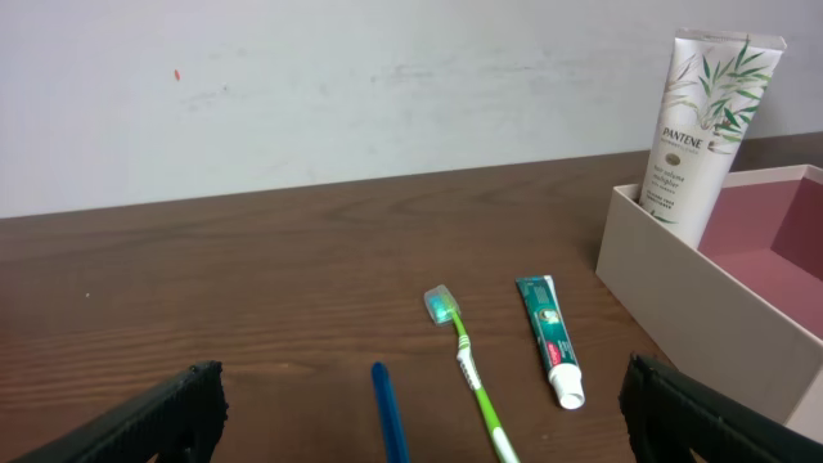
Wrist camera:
1. Would moving the small toothpaste tube located at (x=535, y=287) leftward in the camera view bring it horizontally closer to the white Pantene tube located at (x=724, y=62)?
No
2. If I rotate the picture 90 degrees clockwise, is the gripper below or above the white Pantene tube located at (x=724, y=62)?
Above
